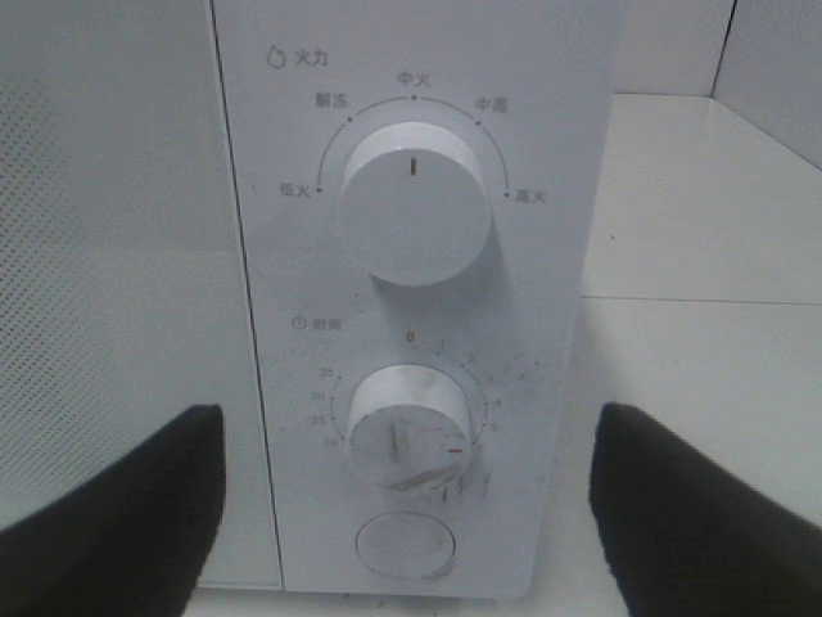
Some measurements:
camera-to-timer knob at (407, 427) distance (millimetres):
183
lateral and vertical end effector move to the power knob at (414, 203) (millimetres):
right by 2; up by 36
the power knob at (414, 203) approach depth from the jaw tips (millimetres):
44
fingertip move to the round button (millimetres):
left by 0; down by 99; forward by 83
